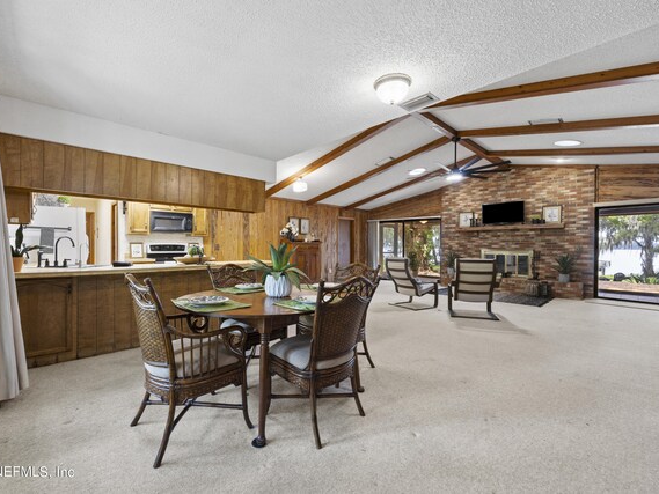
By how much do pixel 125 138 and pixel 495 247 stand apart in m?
8.21

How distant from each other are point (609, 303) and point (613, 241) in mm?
1448

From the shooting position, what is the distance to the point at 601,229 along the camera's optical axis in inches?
278

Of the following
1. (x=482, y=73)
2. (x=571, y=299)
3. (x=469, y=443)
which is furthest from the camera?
(x=571, y=299)

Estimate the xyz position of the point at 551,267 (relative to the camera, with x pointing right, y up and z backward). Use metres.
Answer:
(5.07, -0.48, -7.46)

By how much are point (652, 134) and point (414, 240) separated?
20.4ft

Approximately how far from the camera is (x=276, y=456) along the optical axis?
1683mm

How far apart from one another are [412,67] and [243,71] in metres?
1.21

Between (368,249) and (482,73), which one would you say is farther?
(368,249)

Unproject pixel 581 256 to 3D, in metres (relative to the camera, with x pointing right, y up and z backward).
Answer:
(5.48, -0.20, -7.12)

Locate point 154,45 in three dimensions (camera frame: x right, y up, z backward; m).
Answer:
(-1.11, 1.27, -1.96)

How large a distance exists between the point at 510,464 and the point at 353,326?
1.05m

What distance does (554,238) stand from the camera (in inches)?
295

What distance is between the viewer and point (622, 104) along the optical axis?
365 cm

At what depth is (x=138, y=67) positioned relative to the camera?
219cm

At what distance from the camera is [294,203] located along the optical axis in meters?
8.60

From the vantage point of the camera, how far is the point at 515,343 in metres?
3.76

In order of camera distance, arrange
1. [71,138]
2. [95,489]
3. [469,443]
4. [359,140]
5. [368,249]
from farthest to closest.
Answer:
[368,249] → [359,140] → [71,138] → [469,443] → [95,489]

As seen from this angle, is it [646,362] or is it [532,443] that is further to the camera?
[646,362]

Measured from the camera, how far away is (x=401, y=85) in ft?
7.81

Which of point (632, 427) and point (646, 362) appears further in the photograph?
point (646, 362)

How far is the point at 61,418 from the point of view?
1984mm

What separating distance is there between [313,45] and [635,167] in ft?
24.5
